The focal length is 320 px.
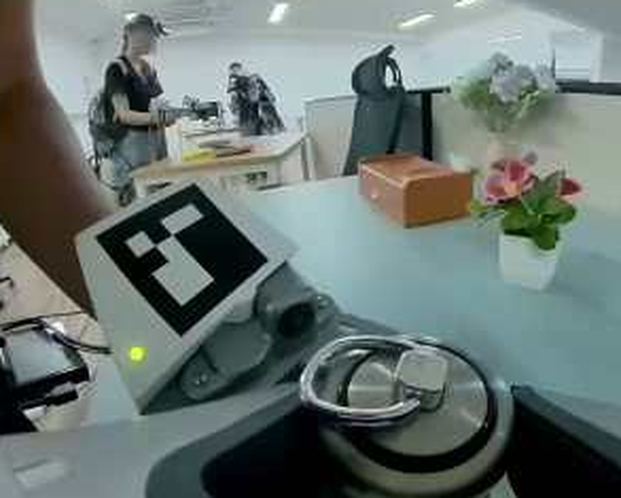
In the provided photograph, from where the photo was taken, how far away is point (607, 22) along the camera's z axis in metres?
2.429

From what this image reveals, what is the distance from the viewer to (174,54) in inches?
180.84

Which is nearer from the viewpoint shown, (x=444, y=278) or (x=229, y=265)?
(x=229, y=265)

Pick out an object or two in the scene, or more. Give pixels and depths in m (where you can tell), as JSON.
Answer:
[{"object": "person", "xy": [138, 96]}, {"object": "office chair", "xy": [380, 109], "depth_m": 1.038}, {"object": "potted flower", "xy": [526, 223], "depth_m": 0.256}]

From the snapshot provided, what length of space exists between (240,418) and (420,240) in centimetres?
42.2

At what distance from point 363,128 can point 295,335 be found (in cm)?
116.8

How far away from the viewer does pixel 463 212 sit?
51.0 cm

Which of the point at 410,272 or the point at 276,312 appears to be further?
the point at 410,272

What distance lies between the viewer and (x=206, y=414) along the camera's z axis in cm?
8.9

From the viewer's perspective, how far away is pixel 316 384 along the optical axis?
0.325ft

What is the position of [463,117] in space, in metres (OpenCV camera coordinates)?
(0.418, -0.384, 0.797)

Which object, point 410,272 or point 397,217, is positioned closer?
point 410,272

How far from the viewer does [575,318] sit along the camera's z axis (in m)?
0.240

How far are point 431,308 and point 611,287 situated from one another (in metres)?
0.225

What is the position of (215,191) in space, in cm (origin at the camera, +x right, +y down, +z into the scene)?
(-4.5, -2.6, 15.5)

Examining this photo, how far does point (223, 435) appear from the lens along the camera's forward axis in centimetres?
7.9

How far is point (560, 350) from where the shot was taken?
8.41 inches

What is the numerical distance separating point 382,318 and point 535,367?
0.505 feet
